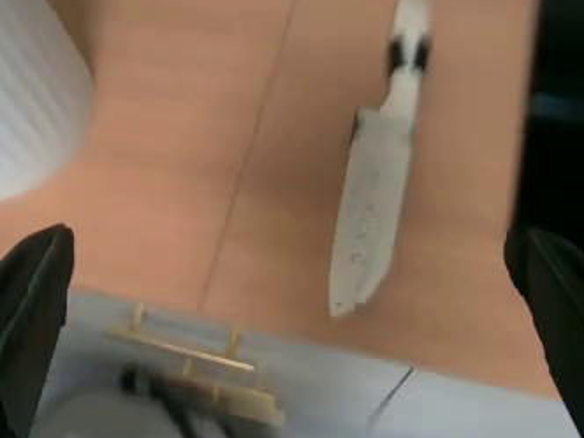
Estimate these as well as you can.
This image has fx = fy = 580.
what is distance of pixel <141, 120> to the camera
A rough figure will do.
Somewhere near 0.45 meters.
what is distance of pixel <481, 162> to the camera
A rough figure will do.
Somewhere near 0.42 meters.
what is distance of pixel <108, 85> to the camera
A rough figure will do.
Somewhere near 0.46 meters.
